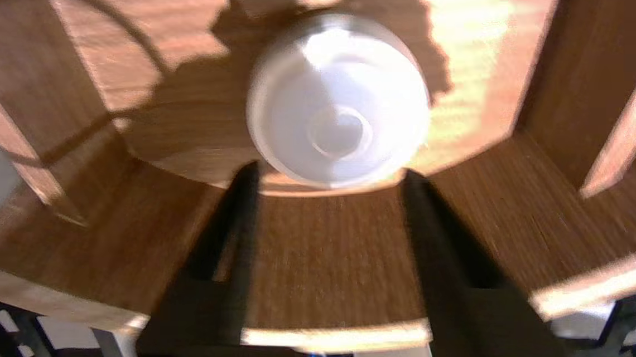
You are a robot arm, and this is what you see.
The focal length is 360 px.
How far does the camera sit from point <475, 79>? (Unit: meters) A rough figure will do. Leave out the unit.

0.22

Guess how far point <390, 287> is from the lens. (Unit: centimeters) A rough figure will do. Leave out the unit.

20

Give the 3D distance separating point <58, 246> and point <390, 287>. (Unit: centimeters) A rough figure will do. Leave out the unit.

18

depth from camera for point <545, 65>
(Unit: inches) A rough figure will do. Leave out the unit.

8

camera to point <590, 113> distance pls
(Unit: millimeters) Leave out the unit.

178

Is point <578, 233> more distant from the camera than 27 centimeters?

Nope.

